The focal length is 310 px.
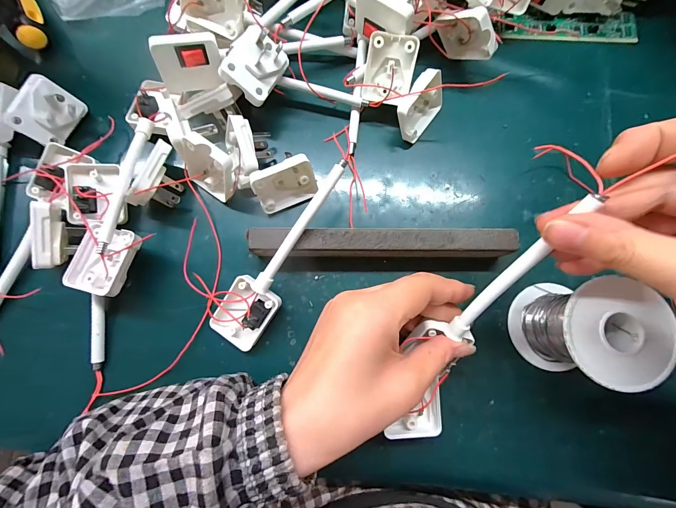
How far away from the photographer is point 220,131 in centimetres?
26.8

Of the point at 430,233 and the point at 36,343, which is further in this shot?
the point at 36,343

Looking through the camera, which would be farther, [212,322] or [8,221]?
[8,221]

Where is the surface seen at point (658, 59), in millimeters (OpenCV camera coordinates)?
(291, -177, 285)

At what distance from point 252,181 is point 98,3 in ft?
0.837

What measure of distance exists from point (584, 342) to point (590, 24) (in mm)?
300

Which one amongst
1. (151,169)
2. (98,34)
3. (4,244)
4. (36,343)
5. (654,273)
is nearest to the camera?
(654,273)

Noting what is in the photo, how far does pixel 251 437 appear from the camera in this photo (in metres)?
0.159

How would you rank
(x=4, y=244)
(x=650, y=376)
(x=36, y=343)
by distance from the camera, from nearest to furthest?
(x=650, y=376)
(x=4, y=244)
(x=36, y=343)

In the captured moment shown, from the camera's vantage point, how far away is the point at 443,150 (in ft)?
0.901

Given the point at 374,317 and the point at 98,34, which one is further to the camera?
the point at 98,34

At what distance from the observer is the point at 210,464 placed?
0.144 metres

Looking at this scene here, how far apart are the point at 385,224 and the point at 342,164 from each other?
0.224 ft

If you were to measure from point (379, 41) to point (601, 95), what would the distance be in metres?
0.210

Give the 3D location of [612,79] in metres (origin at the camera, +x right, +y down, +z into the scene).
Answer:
(0.249, -0.158, 0.285)

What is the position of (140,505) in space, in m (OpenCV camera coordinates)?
(-0.090, 0.114, 0.143)

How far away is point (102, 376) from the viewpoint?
0.237m

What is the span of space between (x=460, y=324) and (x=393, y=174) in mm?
138

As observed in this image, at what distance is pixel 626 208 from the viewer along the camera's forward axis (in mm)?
144

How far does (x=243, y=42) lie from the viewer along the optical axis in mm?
239

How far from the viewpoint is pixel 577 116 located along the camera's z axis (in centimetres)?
27.6

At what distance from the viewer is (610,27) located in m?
0.292

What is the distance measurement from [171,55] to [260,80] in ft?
0.213
